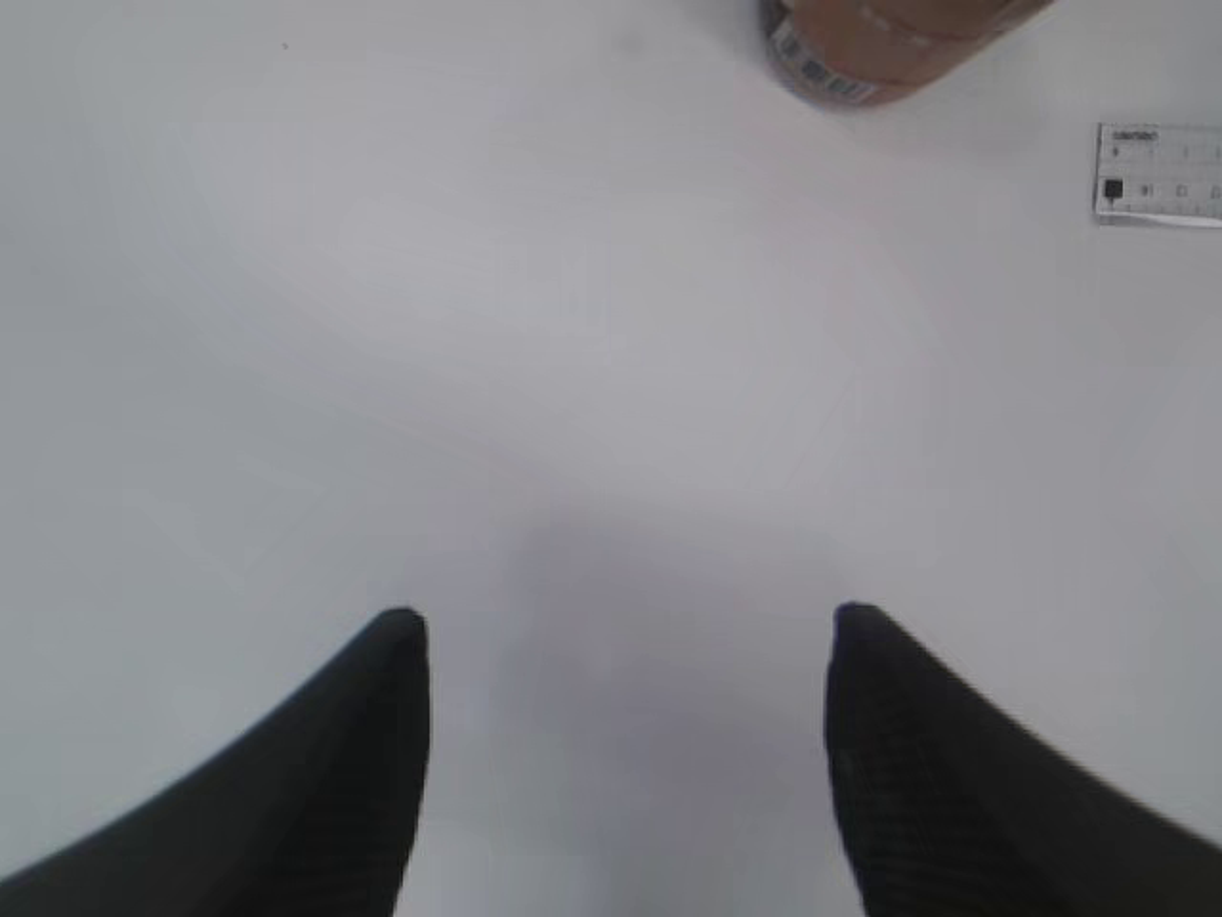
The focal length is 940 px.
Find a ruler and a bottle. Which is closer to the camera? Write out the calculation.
Ruler: pixel (1159, 172), depth ≈ 27.4 cm
Bottle: pixel (846, 52), depth ≈ 22.1 cm
Comparison: 22.1 < 27.4
Closer to the camera: bottle
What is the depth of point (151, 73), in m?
0.242
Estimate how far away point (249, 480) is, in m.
0.251
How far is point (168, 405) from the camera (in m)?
0.248
